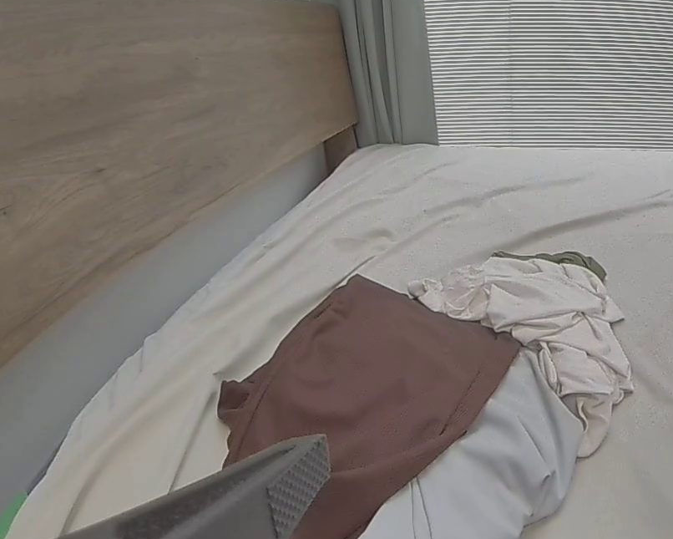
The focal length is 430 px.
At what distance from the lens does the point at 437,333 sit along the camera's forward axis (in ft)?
1.572

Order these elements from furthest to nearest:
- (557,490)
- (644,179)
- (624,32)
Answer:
1. (624,32)
2. (644,179)
3. (557,490)

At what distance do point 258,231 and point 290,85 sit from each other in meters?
0.372

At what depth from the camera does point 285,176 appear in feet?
3.627

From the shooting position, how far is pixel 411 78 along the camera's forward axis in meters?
1.293

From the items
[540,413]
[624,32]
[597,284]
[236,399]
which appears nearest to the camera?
[540,413]

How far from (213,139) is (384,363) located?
0.581 metres

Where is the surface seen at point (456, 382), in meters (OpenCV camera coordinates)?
(0.107, 0.109, 0.398)

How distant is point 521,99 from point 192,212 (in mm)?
1100

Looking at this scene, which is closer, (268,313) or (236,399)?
(236,399)

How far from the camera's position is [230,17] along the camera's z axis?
2.757 feet

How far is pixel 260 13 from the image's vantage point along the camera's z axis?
3.059ft

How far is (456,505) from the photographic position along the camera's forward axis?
29.4 centimetres

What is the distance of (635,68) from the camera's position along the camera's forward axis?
43.08 inches

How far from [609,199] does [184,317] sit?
2.752 feet

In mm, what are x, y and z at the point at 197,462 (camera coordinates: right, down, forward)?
(-147, 187, 436)

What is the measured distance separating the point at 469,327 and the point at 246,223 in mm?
592

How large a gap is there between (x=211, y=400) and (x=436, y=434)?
10.74 inches

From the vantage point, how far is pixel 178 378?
55.1 centimetres

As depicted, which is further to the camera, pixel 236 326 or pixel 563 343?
pixel 236 326

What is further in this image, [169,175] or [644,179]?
[644,179]

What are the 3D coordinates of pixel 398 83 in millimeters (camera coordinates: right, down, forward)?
(169, -589, 1310)

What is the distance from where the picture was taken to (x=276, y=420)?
0.400 meters
